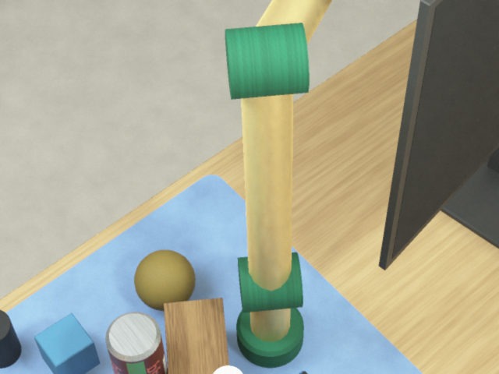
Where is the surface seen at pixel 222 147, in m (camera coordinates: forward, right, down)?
(2.219, -0.055, -0.080)

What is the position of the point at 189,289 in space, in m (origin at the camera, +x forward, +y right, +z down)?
(1.167, -0.064, 0.110)

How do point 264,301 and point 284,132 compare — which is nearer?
point 284,132

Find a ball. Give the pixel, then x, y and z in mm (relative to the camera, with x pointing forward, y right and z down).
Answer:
[164, 279], at (1149, -90, 98)

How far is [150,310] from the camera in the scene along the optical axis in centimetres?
119.9

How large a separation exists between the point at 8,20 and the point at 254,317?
151.8 cm

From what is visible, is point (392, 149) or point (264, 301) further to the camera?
point (392, 149)

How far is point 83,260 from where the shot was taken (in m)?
1.24

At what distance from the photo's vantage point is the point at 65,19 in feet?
7.97

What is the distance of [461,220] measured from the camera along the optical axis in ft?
4.10

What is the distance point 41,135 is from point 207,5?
493 millimetres

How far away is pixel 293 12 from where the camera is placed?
2.770 feet

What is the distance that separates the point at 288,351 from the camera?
1.13 meters

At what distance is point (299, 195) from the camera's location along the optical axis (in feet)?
4.21

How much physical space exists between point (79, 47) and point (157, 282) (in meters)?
1.32

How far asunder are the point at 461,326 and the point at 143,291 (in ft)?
1.14

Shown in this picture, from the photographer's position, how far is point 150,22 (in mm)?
2420

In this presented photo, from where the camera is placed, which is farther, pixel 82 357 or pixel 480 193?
pixel 480 193
